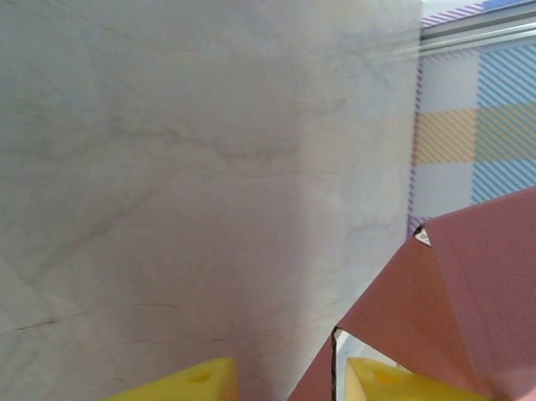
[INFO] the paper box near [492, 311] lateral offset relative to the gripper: Right 3.5 cm
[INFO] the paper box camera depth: 6.7 cm
